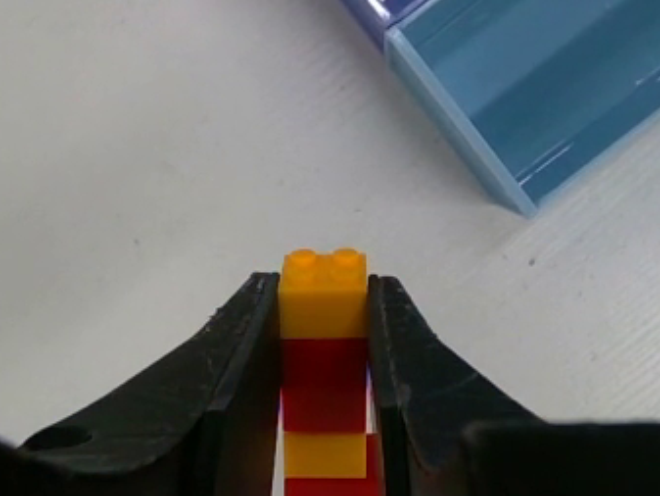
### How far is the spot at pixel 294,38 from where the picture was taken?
roughly 30.9 centimeters

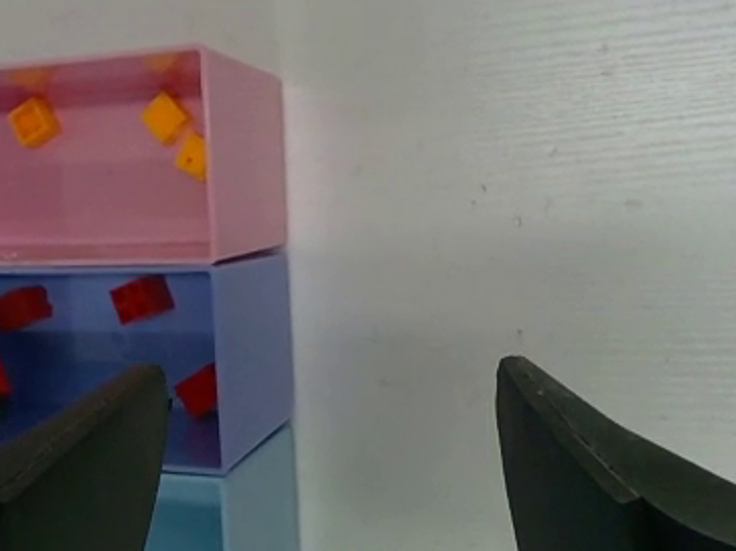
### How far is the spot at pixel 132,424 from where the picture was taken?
roughly 12.6 centimeters

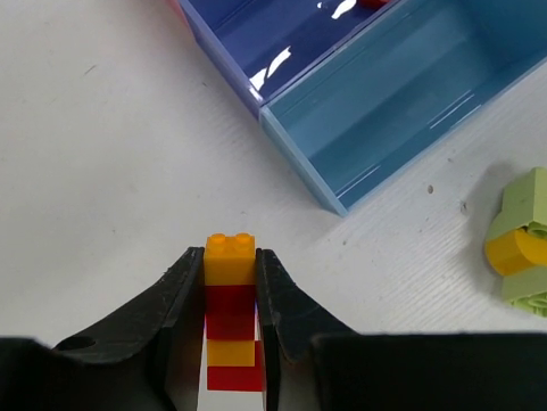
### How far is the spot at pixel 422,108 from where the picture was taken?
roughly 31.2 centimeters

